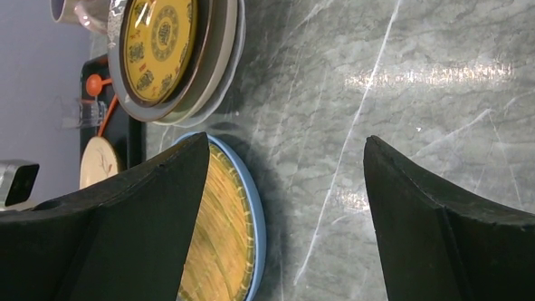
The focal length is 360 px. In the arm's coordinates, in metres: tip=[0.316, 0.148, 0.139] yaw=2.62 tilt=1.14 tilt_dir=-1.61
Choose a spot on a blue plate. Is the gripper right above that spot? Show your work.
Blue plate: at (244, 173)
Where the gripper would land: (424, 134)
Gap right in the image ≈ -0.160 m
Gap up in the image ≈ -0.041 m
Image right, in the arm's axes = (cos(yaw), sin(yaw)) = (cos(2.62), sin(2.62)) = (-0.867, 0.498)
Image up, in the arm's axes = (-sin(yaw), cos(yaw)) = (-0.498, -0.867)
Move = gap right × image right + gap up × image up = -0.160 × (-0.867, 0.498) + (-0.041) × (-0.498, -0.867) = (0.159, -0.044) m
Goal = tip + move = (0.316, 0.148) + (0.159, -0.044) = (0.475, 0.104) m
Distance to move = √(0.159² + (-0.044)²) = 0.165 m
Lined up (within 0.02 m)? 0.165 ≥ 0.02, so no
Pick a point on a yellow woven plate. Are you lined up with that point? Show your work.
Yellow woven plate: at (218, 270)
Where the gripper would land: (424, 134)
Gap right in the image ≈ -0.205 m
Gap up in the image ≈ -0.143 m
Image right, in the arm's axes = (cos(yaw), sin(yaw)) = (cos(2.62), sin(2.62)) = (-0.867, 0.498)
Image up, in the arm's axes = (-sin(yaw), cos(yaw)) = (-0.498, -0.867)
Move = gap right × image right + gap up × image up = -0.205 × (-0.867, 0.498) + (-0.143) × (-0.498, -0.867) = (0.249, 0.022) m
Goal = tip + move = (0.316, 0.148) + (0.249, 0.022) = (0.565, 0.170) m
Distance to move = √(0.249² + 0.022²) = 0.250 m
Lined up (within 0.02 m)? 0.250 ≥ 0.02, so no
